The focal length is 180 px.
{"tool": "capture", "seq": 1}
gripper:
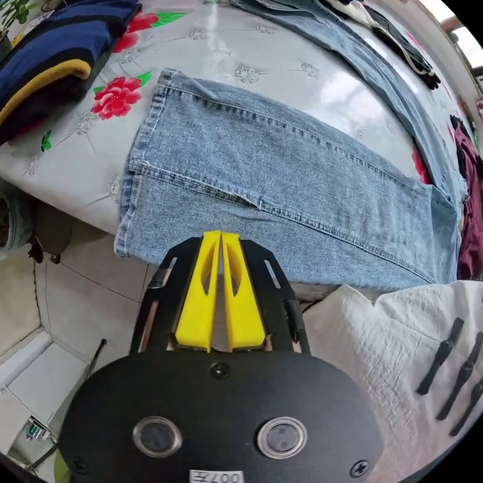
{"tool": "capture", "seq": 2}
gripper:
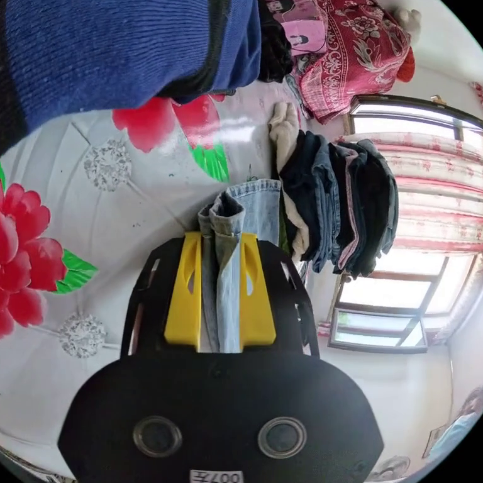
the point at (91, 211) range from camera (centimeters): 8.1
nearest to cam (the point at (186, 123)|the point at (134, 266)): point at (134, 266)
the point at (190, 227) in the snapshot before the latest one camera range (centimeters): 19.8
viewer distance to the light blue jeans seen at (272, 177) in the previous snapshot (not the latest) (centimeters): 20.9
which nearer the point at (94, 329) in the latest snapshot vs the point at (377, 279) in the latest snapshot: point at (94, 329) in the latest snapshot
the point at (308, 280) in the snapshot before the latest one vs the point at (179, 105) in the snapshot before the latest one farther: point at (308, 280) in the snapshot before the latest one
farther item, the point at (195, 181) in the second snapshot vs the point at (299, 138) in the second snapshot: point at (299, 138) in the second snapshot
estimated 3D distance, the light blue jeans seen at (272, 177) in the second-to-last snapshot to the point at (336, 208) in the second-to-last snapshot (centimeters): 10.4
